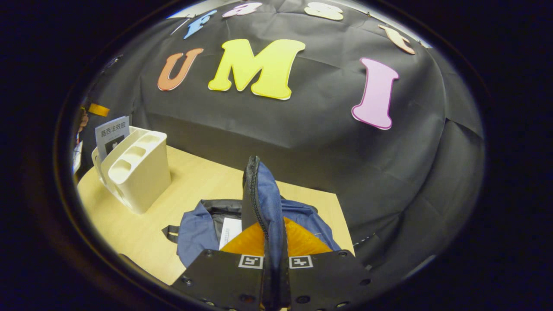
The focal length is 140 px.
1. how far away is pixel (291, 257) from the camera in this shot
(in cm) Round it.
~7cm
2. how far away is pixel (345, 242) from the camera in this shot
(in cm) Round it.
~36cm
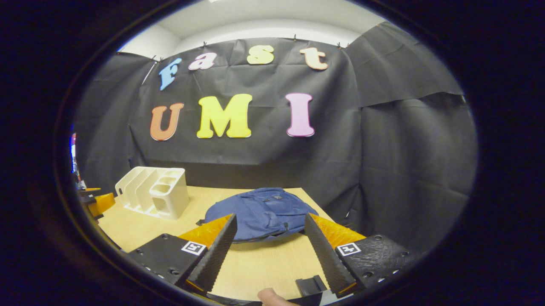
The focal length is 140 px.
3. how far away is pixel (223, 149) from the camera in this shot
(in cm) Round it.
~78cm
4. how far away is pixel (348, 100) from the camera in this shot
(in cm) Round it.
~67cm
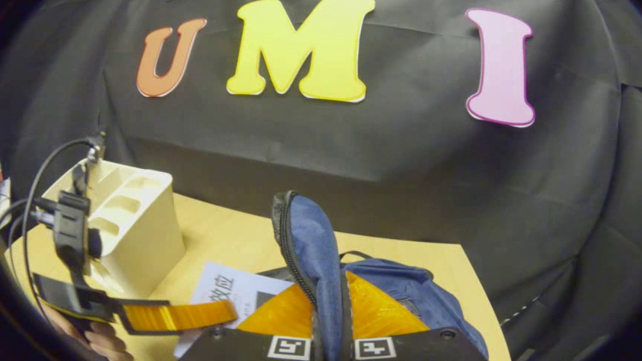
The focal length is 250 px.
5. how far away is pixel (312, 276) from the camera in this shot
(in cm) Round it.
~12cm
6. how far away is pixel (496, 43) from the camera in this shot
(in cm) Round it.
~33cm
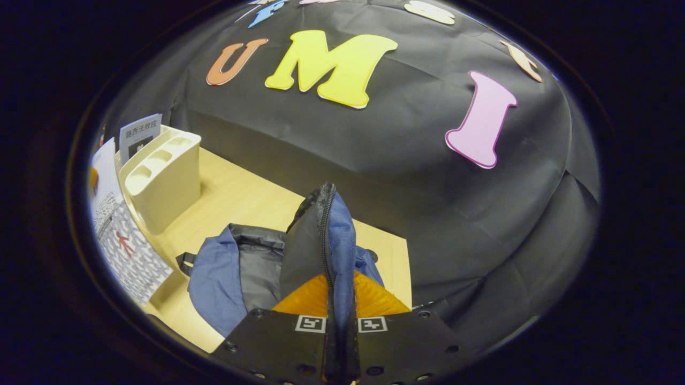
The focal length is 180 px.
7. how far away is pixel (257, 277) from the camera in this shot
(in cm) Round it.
~29cm
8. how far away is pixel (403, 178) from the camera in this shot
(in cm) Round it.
~43cm
